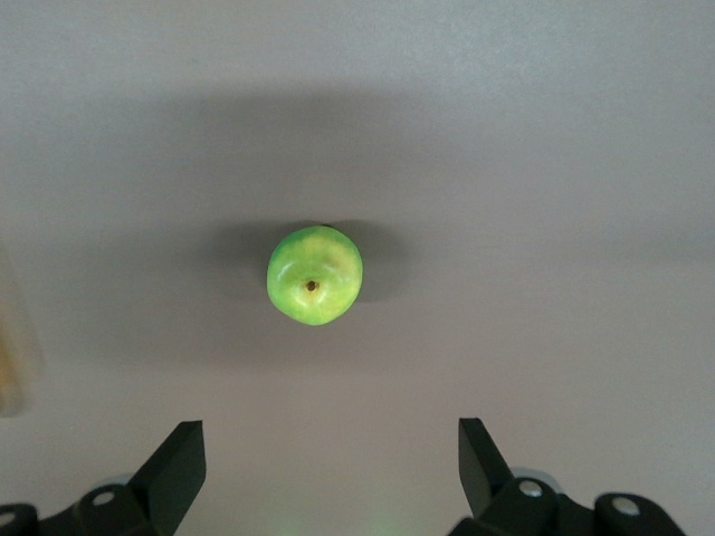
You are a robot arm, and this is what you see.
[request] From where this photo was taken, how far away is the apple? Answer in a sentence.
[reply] Measured from the camera, the apple is 338 millimetres away.
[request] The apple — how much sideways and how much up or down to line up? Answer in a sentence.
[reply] In the wrist camera view, aligning the jaws with the apple takes a move of 21 millimetres to the left and 44 millimetres up.
